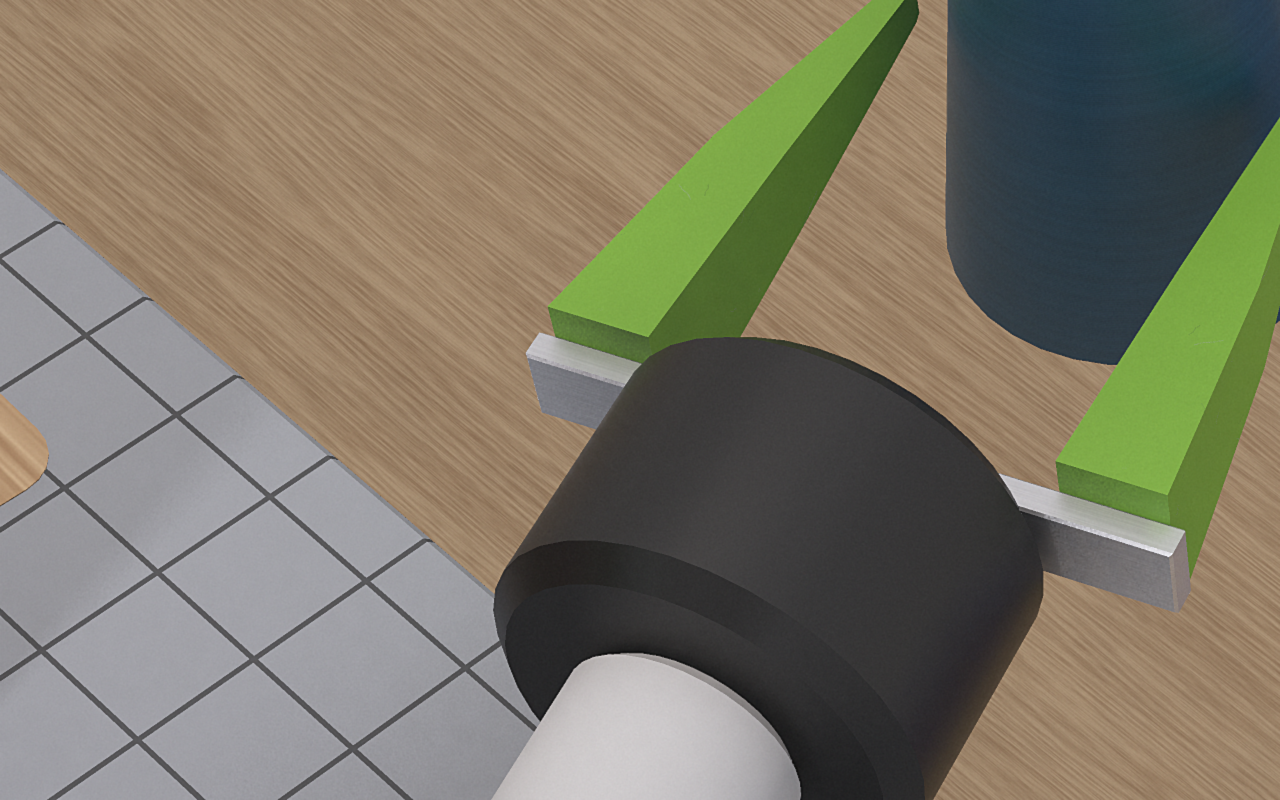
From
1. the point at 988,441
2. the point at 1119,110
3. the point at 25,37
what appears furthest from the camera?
the point at 25,37

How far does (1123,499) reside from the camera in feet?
2.35

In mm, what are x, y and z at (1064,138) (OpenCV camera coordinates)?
(76, -47, 783)

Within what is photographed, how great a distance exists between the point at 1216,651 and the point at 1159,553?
982 millimetres

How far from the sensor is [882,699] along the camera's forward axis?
0.69 metres

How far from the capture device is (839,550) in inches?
27.15

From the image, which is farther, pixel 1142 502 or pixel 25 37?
pixel 25 37

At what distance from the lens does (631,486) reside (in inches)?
27.53

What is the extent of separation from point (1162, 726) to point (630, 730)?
3.253ft

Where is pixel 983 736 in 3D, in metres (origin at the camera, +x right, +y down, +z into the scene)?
(0.129, 0.127, 1.650)

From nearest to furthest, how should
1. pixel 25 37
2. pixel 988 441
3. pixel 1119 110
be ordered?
1. pixel 1119 110
2. pixel 988 441
3. pixel 25 37

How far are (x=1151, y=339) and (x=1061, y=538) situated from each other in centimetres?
3.9

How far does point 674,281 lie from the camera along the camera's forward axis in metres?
0.76

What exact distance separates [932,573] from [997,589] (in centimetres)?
1.7

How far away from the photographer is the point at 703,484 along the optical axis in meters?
0.69

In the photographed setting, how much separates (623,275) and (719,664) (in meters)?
0.09

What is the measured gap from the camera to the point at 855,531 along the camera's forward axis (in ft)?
2.27

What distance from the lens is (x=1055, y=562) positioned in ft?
2.39

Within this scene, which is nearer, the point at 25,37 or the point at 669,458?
the point at 669,458

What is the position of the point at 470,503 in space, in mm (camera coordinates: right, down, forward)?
(-66, 41, 1715)

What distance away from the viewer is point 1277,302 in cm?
76.1

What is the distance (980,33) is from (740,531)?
0.442 feet

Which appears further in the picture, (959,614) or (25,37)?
(25,37)
